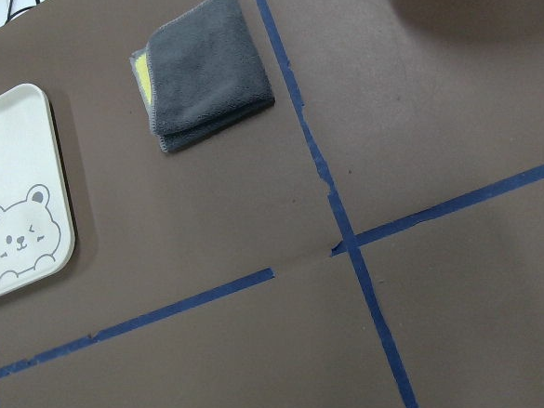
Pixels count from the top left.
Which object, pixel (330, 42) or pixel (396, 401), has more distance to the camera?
Pixel (330, 42)
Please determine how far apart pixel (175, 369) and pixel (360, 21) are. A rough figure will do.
Roughly 0.35 m
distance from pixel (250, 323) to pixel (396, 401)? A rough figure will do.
Roughly 0.13 m
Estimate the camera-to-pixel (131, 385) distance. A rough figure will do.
Roughly 0.39 m
